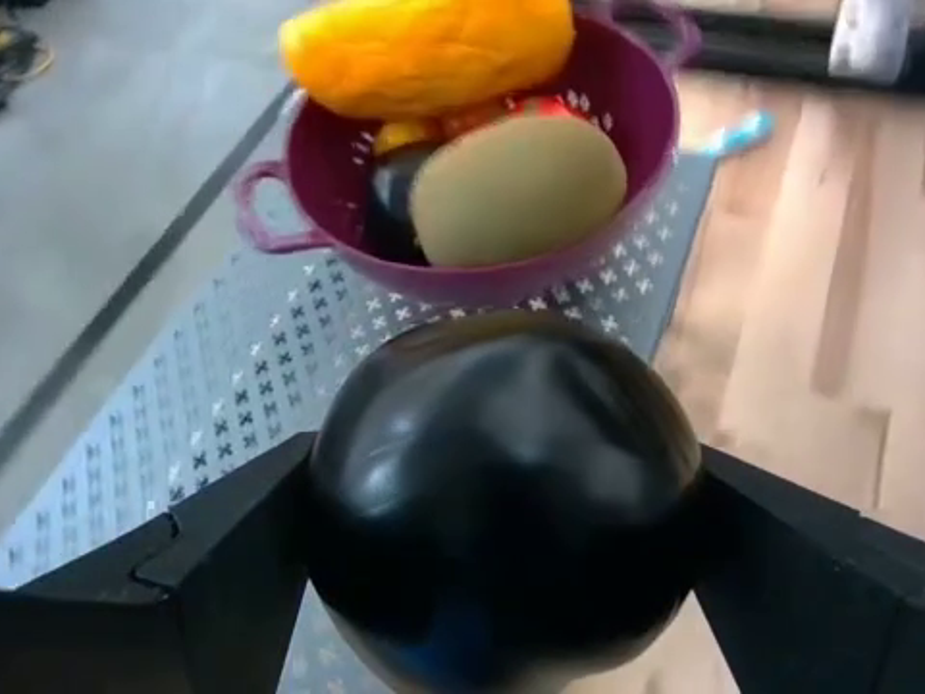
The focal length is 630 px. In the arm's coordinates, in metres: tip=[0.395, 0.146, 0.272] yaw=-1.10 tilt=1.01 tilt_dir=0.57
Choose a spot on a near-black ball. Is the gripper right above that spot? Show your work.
Near-black ball: at (500, 492)
Spot straight below the gripper: (494, 461)
Gap right in the image: about 0.002 m
Gap up in the image: about -0.020 m
Image right, in the arm's axes = (cos(yaw), sin(yaw)) = (cos(-1.10), sin(-1.10)) = (0.454, -0.891)
Image up, in the arm's axes = (-sin(yaw), cos(yaw)) = (0.891, 0.454)
Move = gap right * image right + gap up * image up = 0.002 * (0.454, -0.891) + (-0.020) * (0.891, 0.454) = (-0.017, -0.011) m
New position = tip + move = (0.395, 0.146) + (-0.017, -0.011) = (0.378, 0.135) m
Distance to move = sqrt((-0.017)^2 + (-0.011)^2) = 0.02025 m
Lined up (within 0.02 m)? 0.02025 >= 0.02, so no
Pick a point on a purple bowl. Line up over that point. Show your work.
Purple bowl: at (424, 284)
Spot straight below the gripper: (494, 461)
Gap right in the image: about -0.023 m
Gap up in the image: about 0.092 m
Image right, in the arm's axes = (cos(yaw), sin(yaw)) = (cos(-1.10), sin(-1.10)) = (0.454, -0.891)
Image up, in the arm's axes = (-sin(yaw), cos(yaw)) = (0.891, 0.454)
Move = gap right * image right + gap up * image up = -0.023 * (0.454, -0.891) + 0.092 * (0.891, 0.454) = (0.072, 0.062) m
New position = tip + move = (0.395, 0.146) + (0.072, 0.062) = (0.467, 0.208) m
Distance to move = sqrt(0.072^2 + 0.062^2) = 0.095 m
Lined up to begin with (within 0.02 m)? 0.095 >= 0.02, so no
